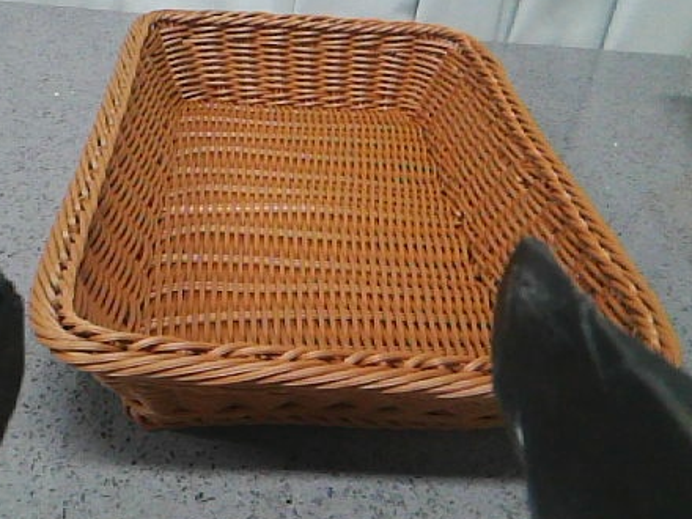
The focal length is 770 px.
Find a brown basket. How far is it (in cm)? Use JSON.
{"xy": [305, 194], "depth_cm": 45.4}
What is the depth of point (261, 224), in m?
0.424
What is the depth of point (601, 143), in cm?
57.2
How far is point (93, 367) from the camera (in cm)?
25.2
